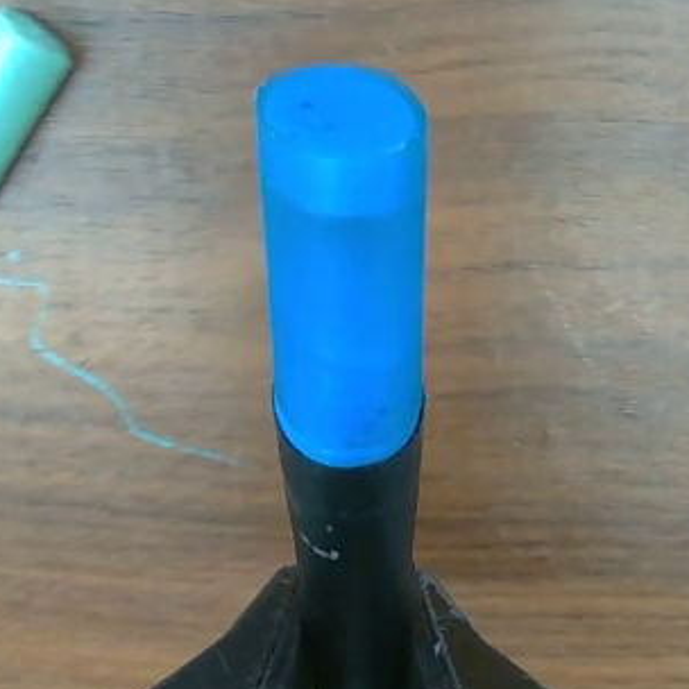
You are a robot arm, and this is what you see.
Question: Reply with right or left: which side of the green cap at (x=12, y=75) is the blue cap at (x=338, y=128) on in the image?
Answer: right

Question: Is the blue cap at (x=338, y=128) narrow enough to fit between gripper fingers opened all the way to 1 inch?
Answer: yes

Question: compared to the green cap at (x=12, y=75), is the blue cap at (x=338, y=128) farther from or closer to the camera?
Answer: closer

